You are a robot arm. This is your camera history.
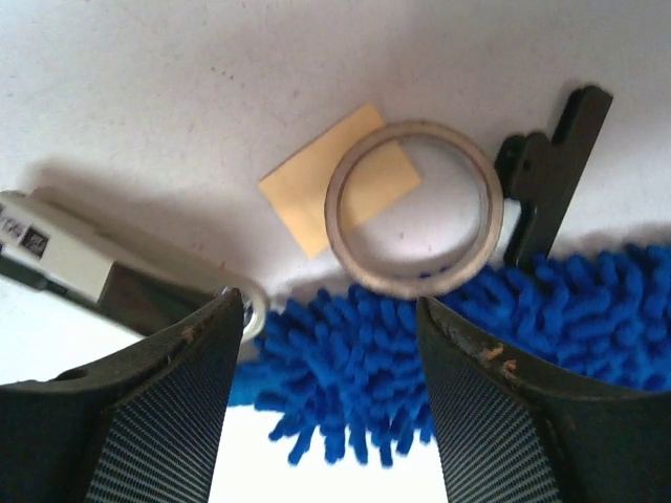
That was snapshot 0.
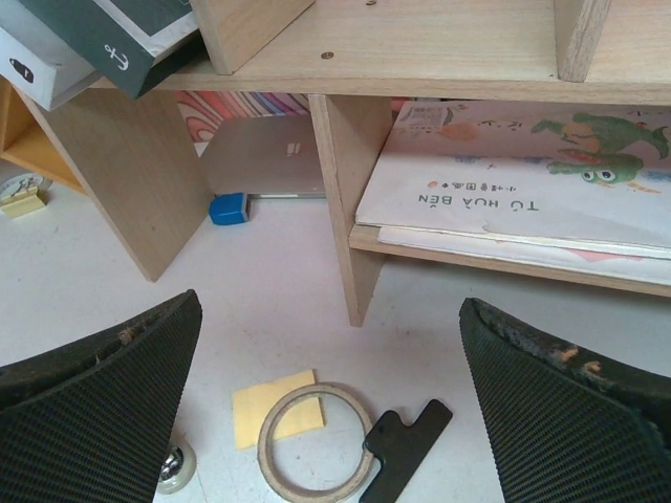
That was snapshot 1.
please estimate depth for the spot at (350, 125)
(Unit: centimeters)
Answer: Approx. 28.7 centimetres
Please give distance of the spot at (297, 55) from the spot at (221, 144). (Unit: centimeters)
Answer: Approx. 44.7 centimetres
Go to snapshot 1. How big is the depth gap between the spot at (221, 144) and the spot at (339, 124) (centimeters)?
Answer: Approx. 40.0 centimetres
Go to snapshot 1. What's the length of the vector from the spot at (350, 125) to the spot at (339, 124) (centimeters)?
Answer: Approx. 2.2 centimetres
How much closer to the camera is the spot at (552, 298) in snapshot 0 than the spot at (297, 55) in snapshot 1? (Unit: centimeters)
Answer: 4.9 centimetres
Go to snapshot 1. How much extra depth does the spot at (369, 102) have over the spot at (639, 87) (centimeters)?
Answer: Approx. 13.7 centimetres
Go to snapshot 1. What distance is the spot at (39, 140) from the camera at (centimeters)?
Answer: Approx. 59.6 centimetres
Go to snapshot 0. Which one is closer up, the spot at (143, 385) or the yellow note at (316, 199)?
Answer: The spot at (143, 385)
